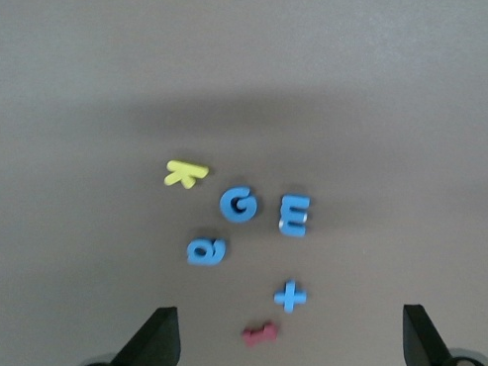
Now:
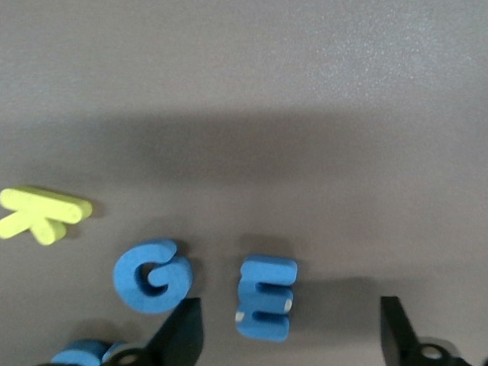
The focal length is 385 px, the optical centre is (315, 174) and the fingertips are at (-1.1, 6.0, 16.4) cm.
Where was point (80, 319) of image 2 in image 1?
[201, 226]
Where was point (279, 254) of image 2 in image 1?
[301, 193]
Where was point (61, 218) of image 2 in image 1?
[196, 175]
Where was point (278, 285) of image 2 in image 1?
[300, 209]
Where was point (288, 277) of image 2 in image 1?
[305, 204]
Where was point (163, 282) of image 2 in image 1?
[244, 206]
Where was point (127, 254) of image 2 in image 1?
[226, 193]
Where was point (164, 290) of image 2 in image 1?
[244, 210]
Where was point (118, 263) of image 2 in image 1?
[222, 197]
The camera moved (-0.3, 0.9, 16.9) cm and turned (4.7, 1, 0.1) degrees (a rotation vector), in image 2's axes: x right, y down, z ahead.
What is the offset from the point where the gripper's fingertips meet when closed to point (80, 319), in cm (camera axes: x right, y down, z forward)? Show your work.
Same point in image 1: (201, 226)
Lens distortion: small
With the camera's turn undone = (201, 226) rotated by (-4.7, -1, -0.1) degrees = (192, 259)
Parallax in x = 192 - 80 = 112 px
Pixels from centre = 192 - 315 = -123 px
Depth = (focal length × move right - pixels from centre × move ahead) / parallax = (385 × (-0.3) - (-123) × 16.9) / 112 = (-115.5 - (-2078.7)) / 112 = 1963.2 / 112 = 17.5 cm
Right of the camera ≈ -10.9 cm
Down from the camera ≈ 6.7 cm
Offset = (right, down, depth) - fingertips = (-10.9, 6.7, 17.5) - (-1.1, 6.0, 16.4) = (-9.8, 0.7, 1.1) cm
If I closed now, would that point be between the fingertips? no
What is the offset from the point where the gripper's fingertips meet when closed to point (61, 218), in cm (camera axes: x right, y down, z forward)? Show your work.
Same point in image 1: (196, 175)
Lens distortion: small
With the camera's turn undone = (196, 175) rotated by (-4.7, -1, -0.1) degrees = (188, 207)
Parallax in x = 188 - 61 = 127 px
Pixels from centre = 188 - 315 = -127 px
Depth = (focal length × move right - pixels from centre × move ahead) / parallax = (385 × (-0.3) - (-127) × 16.9) / 127 = (-115.5 - (-2146.3)) / 127 = 2030.8 / 127 = 16.0 cm
Right of the camera = (x - centre x) × depth / focal length = (61 - 315) × 16.0 / 385 = -10.6 cm
Down from the camera = (y - centre y) × depth / focal length = (218 - 174) × 16.0 / 385 = 1.8 cm
Offset = (right, down, depth) - fingertips = (-10.6, 1.8, 16.0) - (-1.1, 6.0, 16.4) = (-9.5, -4.2, -0.4) cm
If I closed now, would that point be between the fingertips? no
